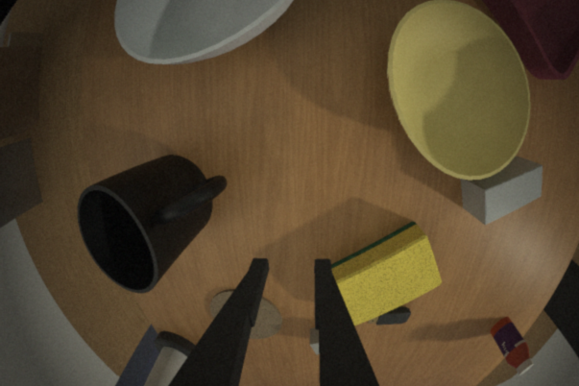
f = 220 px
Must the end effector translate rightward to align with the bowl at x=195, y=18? no
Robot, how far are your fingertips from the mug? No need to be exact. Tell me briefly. Close to 9cm.
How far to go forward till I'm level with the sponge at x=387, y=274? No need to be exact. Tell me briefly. Something like 5cm.
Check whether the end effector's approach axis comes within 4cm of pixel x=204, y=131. no
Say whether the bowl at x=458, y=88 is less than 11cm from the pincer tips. no
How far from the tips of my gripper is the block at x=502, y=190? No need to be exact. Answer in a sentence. The fingertips are 17cm from the block at x=502, y=190.
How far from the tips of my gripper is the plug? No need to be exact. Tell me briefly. 18cm, roughly.
